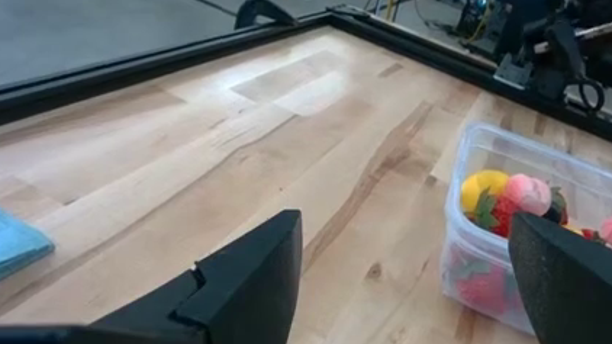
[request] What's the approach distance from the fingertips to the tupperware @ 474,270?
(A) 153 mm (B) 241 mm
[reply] A
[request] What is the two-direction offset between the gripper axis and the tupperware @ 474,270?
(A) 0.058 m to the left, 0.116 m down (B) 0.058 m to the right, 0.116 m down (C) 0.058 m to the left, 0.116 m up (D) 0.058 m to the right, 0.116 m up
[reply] B
